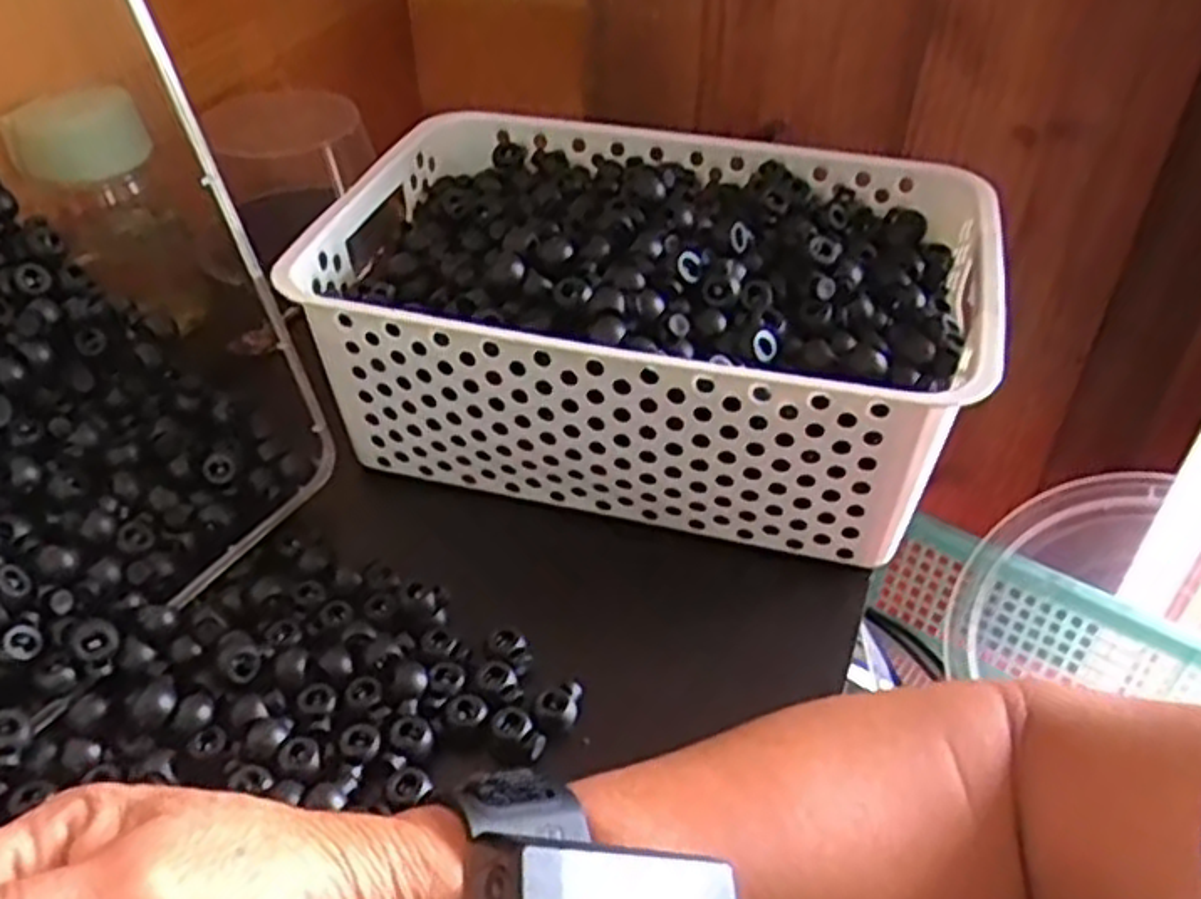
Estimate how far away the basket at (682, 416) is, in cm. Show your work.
Edge pixels: (288, 250), (998, 389)
True size ≈ 36.3 cm
Apparent size = sqrt((998 - 288)^2 + (389 - 250)^2) = 723 px
Focal length ≈ 990 px
Depth = focal length * true size / apparent size = 990 * 36.3 / 723 = 49.7 cm
